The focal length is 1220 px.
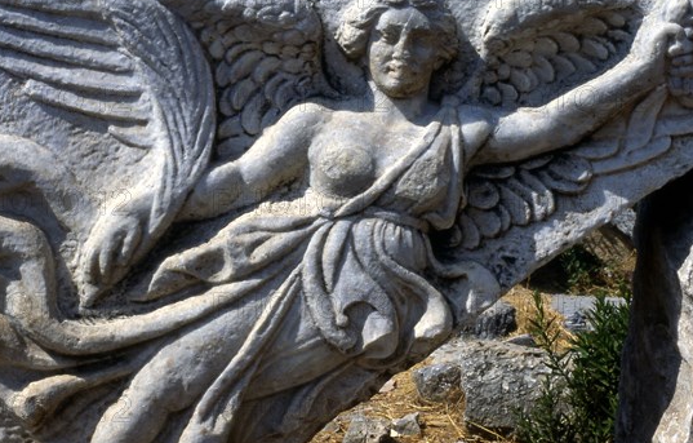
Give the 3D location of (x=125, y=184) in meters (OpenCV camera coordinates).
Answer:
(-0.55, -0.09, 3.02)

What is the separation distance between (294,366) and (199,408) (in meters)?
0.26

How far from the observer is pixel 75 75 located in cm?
302

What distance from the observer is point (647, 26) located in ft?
10.3

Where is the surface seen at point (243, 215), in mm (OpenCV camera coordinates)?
(-257, -16, 3051)

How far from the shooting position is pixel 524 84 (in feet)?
10.4

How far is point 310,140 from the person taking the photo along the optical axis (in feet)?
9.97

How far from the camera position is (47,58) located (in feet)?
9.90

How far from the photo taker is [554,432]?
13.7ft

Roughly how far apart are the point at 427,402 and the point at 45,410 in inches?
80.6

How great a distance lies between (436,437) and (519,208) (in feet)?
5.06

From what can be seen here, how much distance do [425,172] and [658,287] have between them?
0.86 meters

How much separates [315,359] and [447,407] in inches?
67.5

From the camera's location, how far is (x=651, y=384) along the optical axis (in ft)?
11.5

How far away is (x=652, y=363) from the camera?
3503 millimetres

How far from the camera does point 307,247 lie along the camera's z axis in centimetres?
302

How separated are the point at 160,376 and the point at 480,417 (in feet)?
5.79

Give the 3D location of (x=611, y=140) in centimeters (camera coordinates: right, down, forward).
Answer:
(69, -21, 319)
